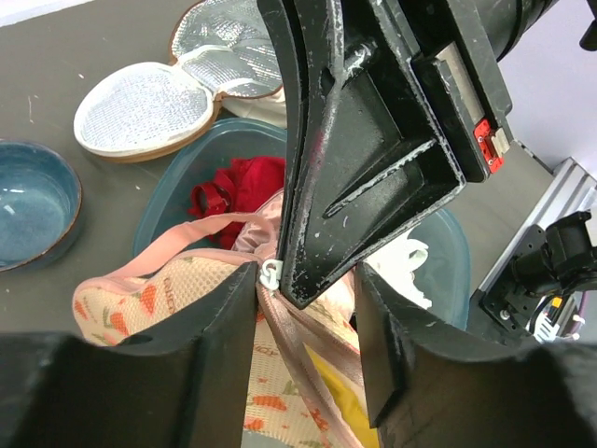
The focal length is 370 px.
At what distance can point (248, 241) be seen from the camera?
0.36 m

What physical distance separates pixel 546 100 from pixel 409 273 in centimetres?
48.3

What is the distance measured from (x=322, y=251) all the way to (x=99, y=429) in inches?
4.21

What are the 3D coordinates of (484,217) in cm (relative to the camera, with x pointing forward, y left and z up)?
(58.3, -29.2, 1.1)

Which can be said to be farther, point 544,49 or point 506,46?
point 544,49

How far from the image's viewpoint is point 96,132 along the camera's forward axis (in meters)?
0.40

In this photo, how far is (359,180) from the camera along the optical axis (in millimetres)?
134

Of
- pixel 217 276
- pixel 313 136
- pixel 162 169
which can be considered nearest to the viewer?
pixel 313 136

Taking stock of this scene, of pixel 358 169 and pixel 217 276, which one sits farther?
pixel 217 276

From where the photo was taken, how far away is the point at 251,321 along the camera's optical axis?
8.6 centimetres

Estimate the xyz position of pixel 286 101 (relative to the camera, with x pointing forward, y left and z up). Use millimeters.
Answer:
(146, 7, 50)

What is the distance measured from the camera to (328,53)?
0.369 ft

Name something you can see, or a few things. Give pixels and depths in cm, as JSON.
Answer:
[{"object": "blue bowl", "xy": [33, 210], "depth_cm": 39.4}, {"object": "mustard bra", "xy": [340, 401], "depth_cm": 13.3}, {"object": "red garment", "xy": [233, 187], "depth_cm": 44.4}]

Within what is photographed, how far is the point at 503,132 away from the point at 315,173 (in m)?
0.07

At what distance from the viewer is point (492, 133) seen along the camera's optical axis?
12.6 centimetres

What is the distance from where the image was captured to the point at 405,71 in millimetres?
117

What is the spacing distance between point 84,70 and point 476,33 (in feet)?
1.77

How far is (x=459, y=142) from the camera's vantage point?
0.13 m
